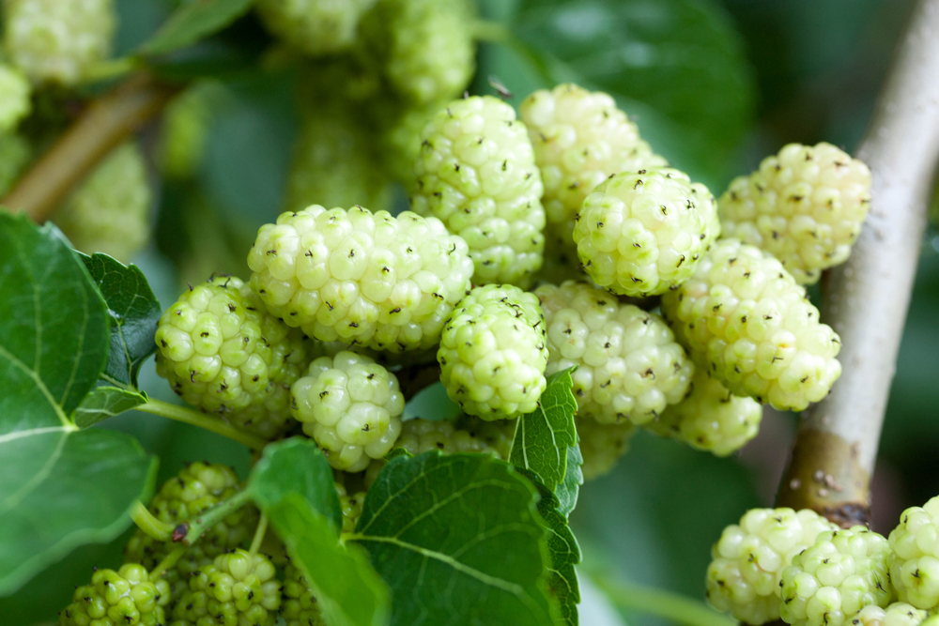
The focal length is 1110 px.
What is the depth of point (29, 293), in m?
0.113
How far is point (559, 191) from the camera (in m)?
0.137
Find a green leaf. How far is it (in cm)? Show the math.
Position in the image: (126, 315)
Endpoints: (116, 260), (136, 387)
Apparent size = sqrt((136 - 116)^2 + (387 - 260)^2) = 129 px
True size: about 1.5 cm
Distance = focal length * true size / apparent size = 1110 * 1.5 / 129 = 12.9 cm
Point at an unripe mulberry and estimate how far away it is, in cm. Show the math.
Position in the image: (361, 275)
Endpoints: (248, 262), (468, 288)
Apparent size = sqrt((468 - 248)^2 + (288 - 262)^2) = 222 px
True size: about 2.4 cm
Distance = focal length * true size / apparent size = 1110 * 2.4 / 222 = 12.0 cm
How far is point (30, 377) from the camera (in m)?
0.113
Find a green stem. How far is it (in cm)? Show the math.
Position in the image: (202, 422)
Endpoints: (135, 406), (266, 444)
Apparent size = sqrt((266 - 135)^2 + (444 - 406)^2) = 136 px
True size: about 1.5 cm
Distance = focal length * true size / apparent size = 1110 * 1.5 / 136 = 12.2 cm
